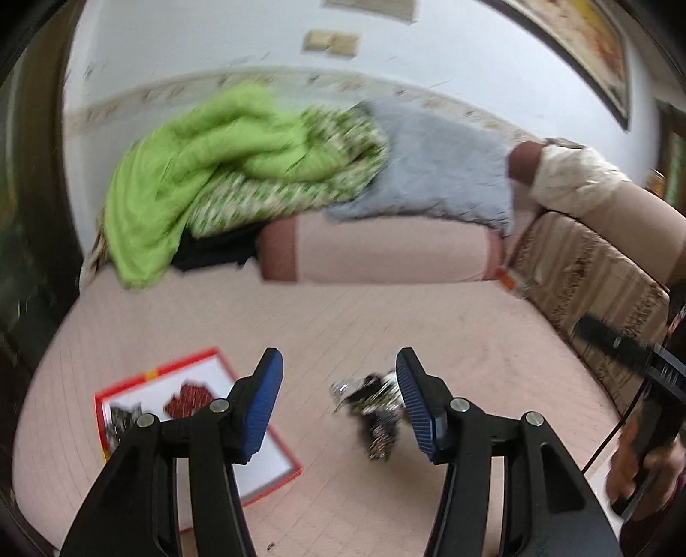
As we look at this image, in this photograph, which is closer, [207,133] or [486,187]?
[207,133]

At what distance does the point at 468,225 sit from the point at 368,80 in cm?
58.3

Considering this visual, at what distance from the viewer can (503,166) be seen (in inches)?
29.40

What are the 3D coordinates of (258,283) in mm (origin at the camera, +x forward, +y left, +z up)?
(653, 211, 9)

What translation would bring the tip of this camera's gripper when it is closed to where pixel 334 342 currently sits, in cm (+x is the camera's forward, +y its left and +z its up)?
(39.2, 1.2, -7.5)

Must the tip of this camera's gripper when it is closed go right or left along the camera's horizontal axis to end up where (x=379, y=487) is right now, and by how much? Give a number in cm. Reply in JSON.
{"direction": "right", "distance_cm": 5.4}

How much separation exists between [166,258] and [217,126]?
0.375 m

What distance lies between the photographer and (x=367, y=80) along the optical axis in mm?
664

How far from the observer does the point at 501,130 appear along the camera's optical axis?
0.795 meters

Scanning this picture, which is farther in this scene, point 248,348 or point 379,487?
point 248,348

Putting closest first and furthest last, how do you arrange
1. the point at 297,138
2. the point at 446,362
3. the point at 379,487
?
the point at 379,487 → the point at 446,362 → the point at 297,138

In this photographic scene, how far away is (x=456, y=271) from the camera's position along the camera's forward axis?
0.773m

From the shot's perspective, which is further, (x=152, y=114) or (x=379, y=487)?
(x=152, y=114)

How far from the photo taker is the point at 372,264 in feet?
2.336

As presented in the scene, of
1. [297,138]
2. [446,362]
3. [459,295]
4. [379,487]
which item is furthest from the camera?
[459,295]

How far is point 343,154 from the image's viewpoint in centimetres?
59.8

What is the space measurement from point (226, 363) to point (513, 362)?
615mm

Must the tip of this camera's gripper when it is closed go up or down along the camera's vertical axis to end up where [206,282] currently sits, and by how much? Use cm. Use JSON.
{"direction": "up", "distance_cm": 4.8}

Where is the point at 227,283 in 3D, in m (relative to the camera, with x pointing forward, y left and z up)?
(0.616, 0.282, 0.009)

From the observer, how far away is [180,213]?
58.8cm

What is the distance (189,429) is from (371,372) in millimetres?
432

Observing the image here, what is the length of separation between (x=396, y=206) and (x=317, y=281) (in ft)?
0.953

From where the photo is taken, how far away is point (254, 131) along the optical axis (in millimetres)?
559

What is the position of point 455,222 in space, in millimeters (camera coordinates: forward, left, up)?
(750, -356, 202)

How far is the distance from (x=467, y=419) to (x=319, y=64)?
0.931 metres

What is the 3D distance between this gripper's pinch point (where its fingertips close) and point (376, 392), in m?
0.310

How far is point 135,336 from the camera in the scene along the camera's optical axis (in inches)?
16.72
